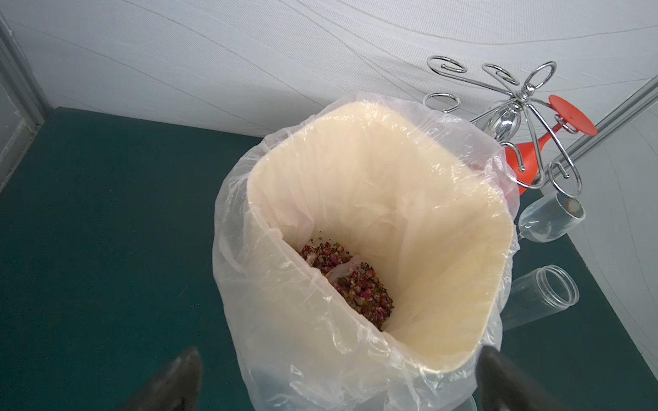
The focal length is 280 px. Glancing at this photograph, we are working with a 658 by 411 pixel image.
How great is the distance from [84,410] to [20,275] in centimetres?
18.2

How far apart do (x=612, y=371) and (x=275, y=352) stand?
70.3 cm

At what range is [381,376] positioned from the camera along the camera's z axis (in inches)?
6.46

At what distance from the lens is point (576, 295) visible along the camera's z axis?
35.8 cm

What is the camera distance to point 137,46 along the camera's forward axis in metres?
0.446

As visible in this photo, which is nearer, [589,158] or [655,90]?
[655,90]

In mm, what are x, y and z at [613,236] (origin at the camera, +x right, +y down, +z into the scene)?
(698, 72, 664)

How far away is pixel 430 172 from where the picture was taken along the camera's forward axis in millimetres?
280

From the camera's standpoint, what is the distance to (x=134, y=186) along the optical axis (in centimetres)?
46.3

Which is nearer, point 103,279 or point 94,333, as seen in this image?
point 94,333

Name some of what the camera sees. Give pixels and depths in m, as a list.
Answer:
- lined beige bin (440,207): 0.294 m
- tall jar (543,298): 0.358 m

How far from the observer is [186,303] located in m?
0.391

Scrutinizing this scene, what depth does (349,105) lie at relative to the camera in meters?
0.290

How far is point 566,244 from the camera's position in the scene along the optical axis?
685 millimetres

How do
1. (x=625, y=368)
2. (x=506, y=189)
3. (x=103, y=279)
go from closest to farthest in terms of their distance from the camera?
(x=506, y=189), (x=103, y=279), (x=625, y=368)

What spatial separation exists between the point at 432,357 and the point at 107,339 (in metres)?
0.381

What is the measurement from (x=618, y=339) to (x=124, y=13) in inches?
41.10

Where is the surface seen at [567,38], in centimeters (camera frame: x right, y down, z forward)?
(44.2, -29.0, 50.4)
